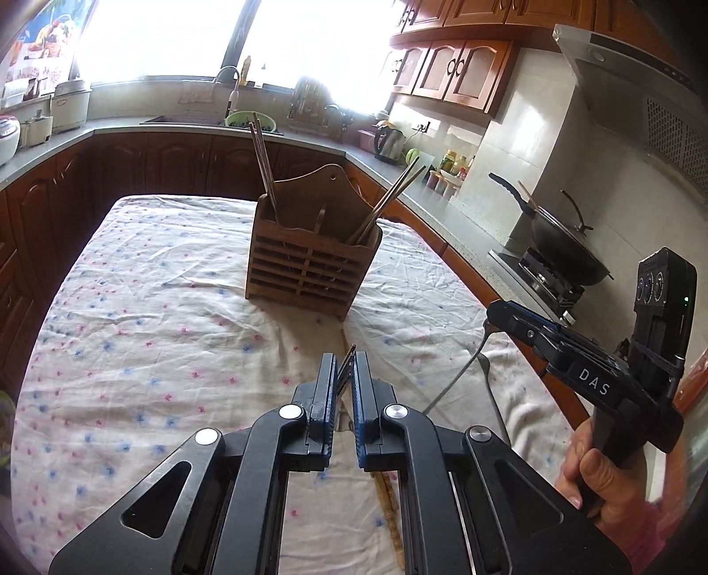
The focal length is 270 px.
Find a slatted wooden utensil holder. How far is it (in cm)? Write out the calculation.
Pixel: (296, 266)
Opposite edges: (299, 307), (331, 166)
Apparent size = √((331 - 299)² + (307 - 166)²) = 145 px
True size ≈ 18.9 cm
Distance = focal length · true size / apparent size = 270 · 18.9 / 145 = 35.2 cm
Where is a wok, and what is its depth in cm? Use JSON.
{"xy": [559, 242], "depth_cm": 56.8}
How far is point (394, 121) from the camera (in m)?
1.88
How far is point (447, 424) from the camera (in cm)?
28.8
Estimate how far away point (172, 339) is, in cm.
26.0
